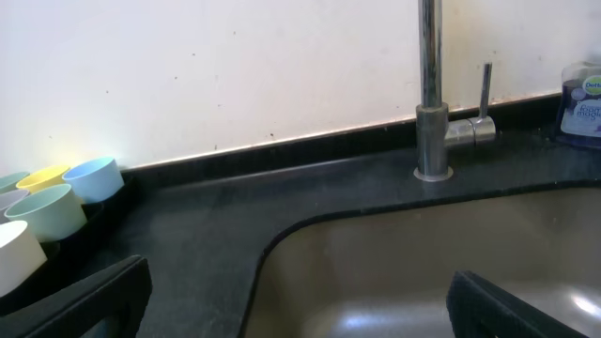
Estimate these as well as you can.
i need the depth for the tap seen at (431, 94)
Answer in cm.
The tap seen at (431, 94) sits about 37.0 centimetres away.
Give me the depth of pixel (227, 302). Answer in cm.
Around 29.6 centimetres.
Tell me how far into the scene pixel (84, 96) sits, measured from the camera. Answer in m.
Depth: 0.498 metres.
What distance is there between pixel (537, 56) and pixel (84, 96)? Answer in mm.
Roughly 702 millimetres.
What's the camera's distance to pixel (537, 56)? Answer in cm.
I'd estimate 44.5 centimetres.
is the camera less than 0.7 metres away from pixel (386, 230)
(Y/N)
Y
